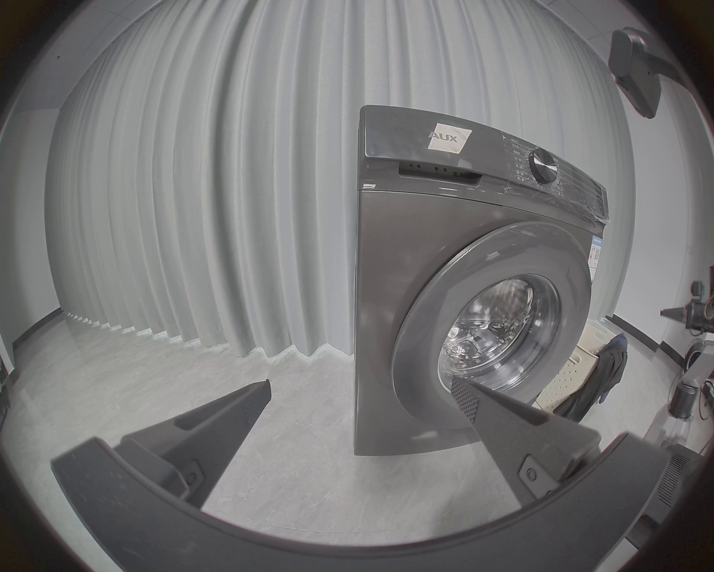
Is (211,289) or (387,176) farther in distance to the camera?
(211,289)

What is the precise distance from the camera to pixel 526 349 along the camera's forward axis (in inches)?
14.70

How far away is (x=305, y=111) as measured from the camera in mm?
585

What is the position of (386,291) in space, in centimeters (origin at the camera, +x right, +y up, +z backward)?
(4.4, -0.9, -28.8)

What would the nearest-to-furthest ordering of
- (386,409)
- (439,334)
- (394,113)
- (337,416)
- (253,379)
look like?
(394,113)
(439,334)
(386,409)
(337,416)
(253,379)

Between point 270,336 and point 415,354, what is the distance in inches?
32.09

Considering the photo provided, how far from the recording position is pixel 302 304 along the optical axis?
0.850 meters

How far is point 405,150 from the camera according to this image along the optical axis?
20.8 centimetres

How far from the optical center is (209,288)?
83.7 cm

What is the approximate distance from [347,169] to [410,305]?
0.598 m

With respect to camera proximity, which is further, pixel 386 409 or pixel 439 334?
pixel 386 409

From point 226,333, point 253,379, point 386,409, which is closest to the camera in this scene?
point 386,409

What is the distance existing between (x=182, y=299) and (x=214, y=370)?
424 millimetres

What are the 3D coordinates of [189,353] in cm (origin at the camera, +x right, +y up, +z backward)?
(-94.6, -38.8, -85.1)

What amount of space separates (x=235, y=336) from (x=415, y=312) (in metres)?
0.941

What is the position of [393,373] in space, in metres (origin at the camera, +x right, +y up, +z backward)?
(0.061, -0.146, -0.303)

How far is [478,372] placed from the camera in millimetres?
422

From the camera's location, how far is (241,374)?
2.577 feet

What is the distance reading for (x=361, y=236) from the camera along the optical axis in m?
0.262

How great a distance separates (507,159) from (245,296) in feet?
3.354

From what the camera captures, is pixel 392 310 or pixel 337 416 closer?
pixel 392 310

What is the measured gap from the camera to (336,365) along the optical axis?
887 millimetres

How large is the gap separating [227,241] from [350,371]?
809mm
